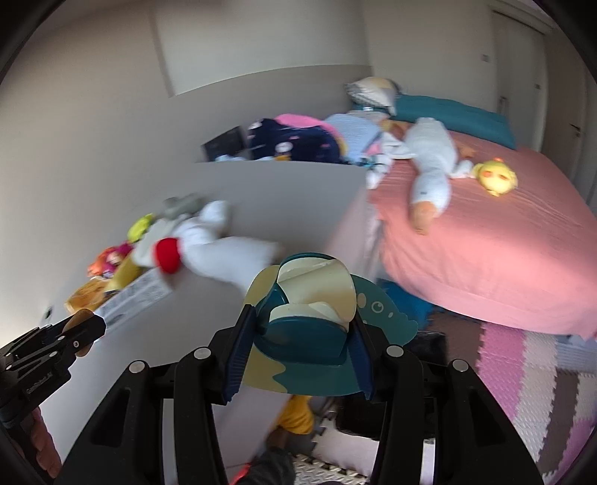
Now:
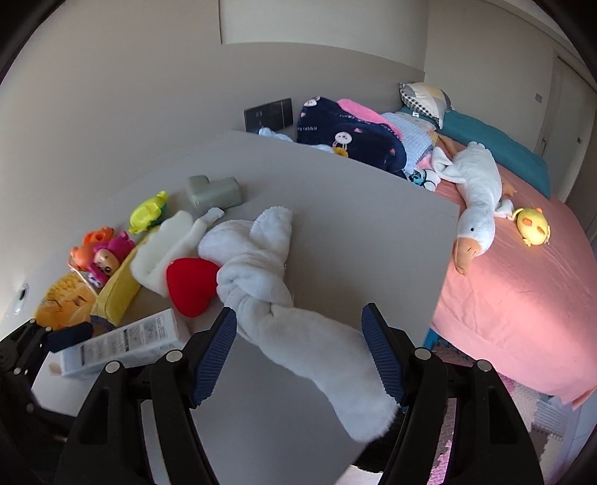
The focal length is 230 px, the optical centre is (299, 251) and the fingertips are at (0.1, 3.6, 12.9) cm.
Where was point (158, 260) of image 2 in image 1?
[147, 247]
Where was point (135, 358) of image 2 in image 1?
[134, 302]
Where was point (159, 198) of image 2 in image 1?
[146, 217]
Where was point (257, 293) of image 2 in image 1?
[202, 241]
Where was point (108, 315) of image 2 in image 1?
[117, 287]
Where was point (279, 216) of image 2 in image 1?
[219, 206]
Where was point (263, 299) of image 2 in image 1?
[204, 244]
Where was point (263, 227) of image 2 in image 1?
[209, 214]
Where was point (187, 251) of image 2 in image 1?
[164, 237]
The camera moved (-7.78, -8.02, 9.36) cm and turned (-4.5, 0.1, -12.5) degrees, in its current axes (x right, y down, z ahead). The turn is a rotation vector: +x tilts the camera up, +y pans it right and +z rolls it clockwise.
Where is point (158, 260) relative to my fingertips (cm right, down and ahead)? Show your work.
Same point in image 1: (147, 247)
Lens distortion: too large to triangulate
Depth ≈ 17.3 cm
Right of the camera ≈ -12.3 cm
Down from the camera ≈ 0.8 cm
Offset = (right, down, depth) - fingertips = (-12.3, 0.8, 17.3) - (0.1, 3.6, 12.9) = (-12.4, -2.8, 4.4) cm
Would the fingertips close on that exact spot? no
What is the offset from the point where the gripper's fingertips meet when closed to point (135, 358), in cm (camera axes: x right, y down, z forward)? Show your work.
Same point in image 1: (134, 302)
Lens distortion: too large to triangulate
Depth ≈ 12.5 cm
Right of the camera ≈ -12.2 cm
Down from the camera ≈ 8.0 cm
Offset = (right, down, depth) - fingertips = (-12.2, 8.0, 12.5) - (0.1, 3.6, 12.9) = (-12.3, 4.4, -0.4) cm
Would the fingertips close on that exact spot? no
